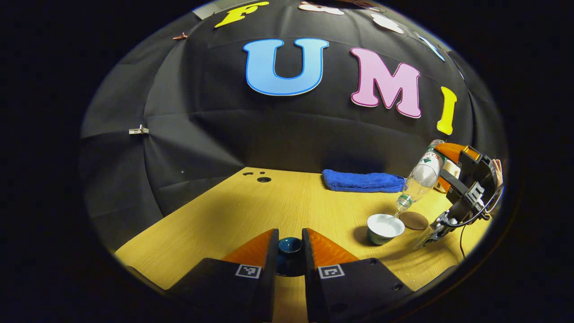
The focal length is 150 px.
What is the depth value of the dark teal teacup lid seen at <289, 246>? Round it. Tell me briefly.
Approximately 0.11 m.
Depth-wise, the folded blue towel seen at <363, 181> or the white-lined teacup seen at <384, 228>: which comes first? Tell me briefly.
Going with the white-lined teacup.
the depth at the wooden table seen at <251, 211>? Round it. Tell me briefly.
Depth: 0.32 m.
So is the surface at <333, 148> further from the camera than 1.1 m, would you say? Return a boolean.
False
Which one's nearer, the surface at <364, 110> or the surface at <197, 134>? Answer in a sentence.
That would be the surface at <364, 110>.
